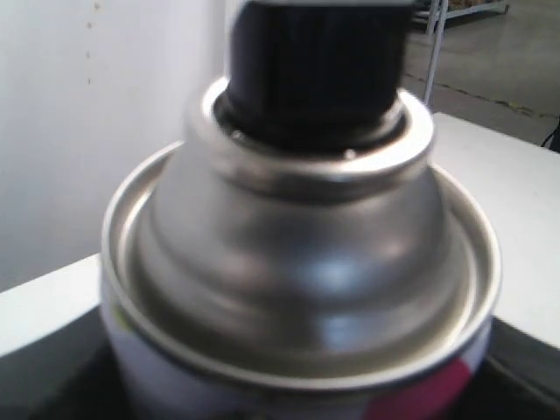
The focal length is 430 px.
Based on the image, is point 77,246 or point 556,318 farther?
point 77,246

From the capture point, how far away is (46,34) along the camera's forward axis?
18.48 inches

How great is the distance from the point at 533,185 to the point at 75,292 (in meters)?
0.56

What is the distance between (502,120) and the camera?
8.204 feet

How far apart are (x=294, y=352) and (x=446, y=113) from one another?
8.948 ft

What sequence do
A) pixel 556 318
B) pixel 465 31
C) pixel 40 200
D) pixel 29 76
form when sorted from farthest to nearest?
pixel 465 31 → pixel 40 200 → pixel 29 76 → pixel 556 318

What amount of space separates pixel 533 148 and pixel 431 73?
2.593ft

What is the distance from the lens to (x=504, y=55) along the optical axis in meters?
3.37

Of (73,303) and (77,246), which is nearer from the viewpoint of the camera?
(73,303)

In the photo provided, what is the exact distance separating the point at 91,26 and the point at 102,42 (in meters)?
0.02

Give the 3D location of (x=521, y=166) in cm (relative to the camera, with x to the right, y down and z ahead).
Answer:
(34.5, -3.4, 61.9)

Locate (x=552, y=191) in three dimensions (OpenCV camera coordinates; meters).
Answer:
(0.357, 0.001, 0.566)

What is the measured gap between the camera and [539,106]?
2599mm

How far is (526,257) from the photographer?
0.46 meters

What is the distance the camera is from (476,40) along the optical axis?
3.70 m

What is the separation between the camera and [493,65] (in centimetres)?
320.8

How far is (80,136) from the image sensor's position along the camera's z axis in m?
0.53

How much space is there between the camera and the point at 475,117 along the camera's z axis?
2522 millimetres

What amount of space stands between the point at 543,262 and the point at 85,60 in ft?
1.80

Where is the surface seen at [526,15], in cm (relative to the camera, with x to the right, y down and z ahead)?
(245.3, -173.6, 430.5)

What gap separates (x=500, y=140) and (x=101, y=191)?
60.3cm

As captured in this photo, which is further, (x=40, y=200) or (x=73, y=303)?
(x=40, y=200)

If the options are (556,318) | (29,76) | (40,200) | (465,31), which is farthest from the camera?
(465,31)
